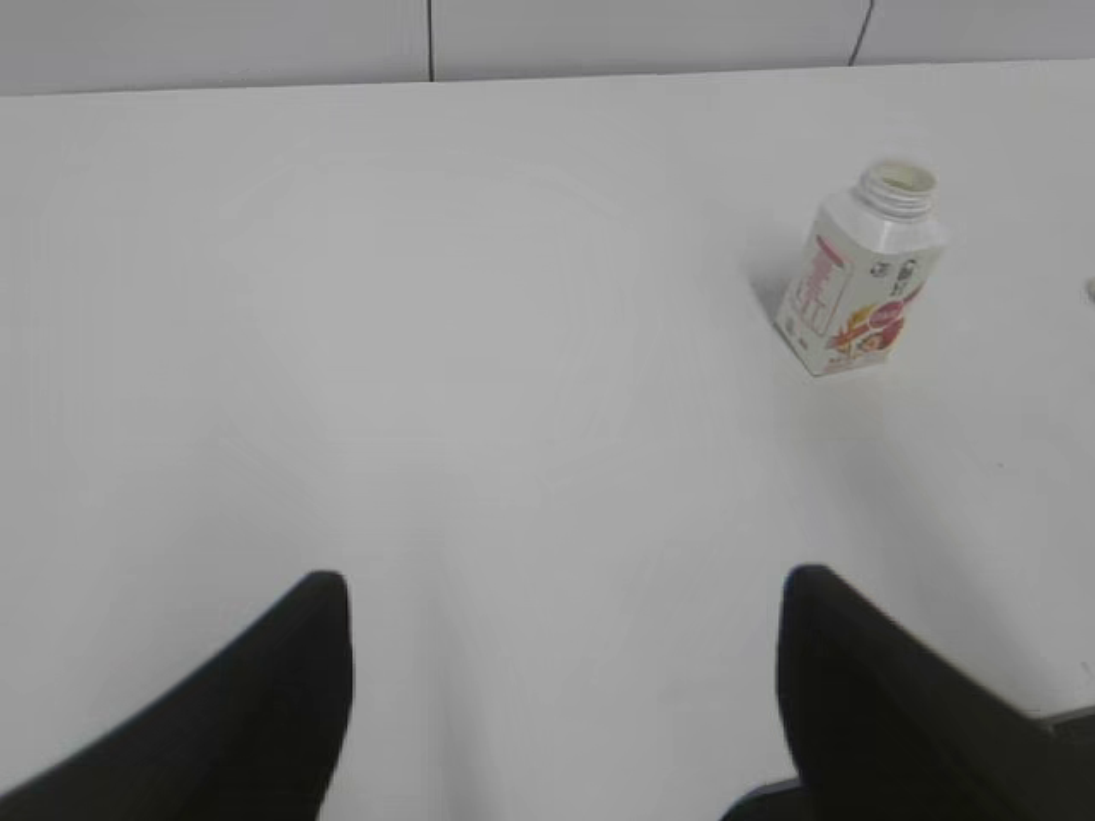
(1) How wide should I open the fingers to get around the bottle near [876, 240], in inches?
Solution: 2.5in
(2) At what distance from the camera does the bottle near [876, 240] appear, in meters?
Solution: 0.424m
